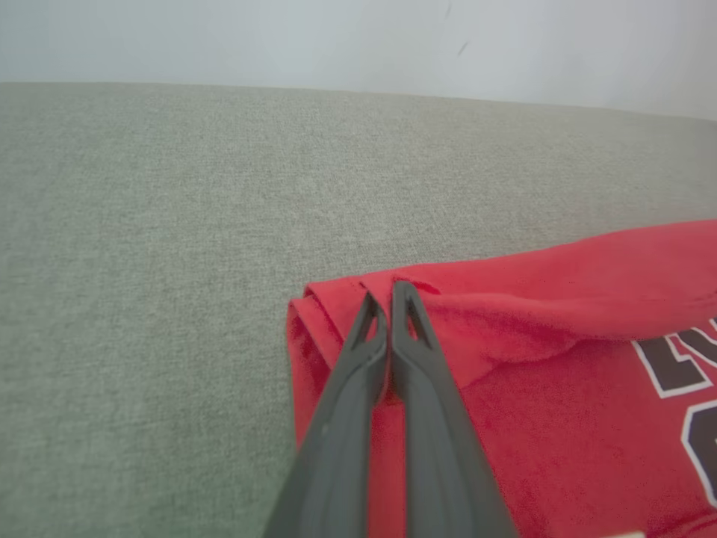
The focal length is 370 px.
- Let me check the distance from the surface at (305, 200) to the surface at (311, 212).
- Estimated: 0.010m.
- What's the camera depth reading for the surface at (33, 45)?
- I'd estimate 0.385m.
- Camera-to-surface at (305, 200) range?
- Estimated at 0.195m.
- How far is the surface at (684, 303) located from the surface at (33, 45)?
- Around 0.597m.
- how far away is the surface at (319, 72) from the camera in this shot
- Around 0.460m.
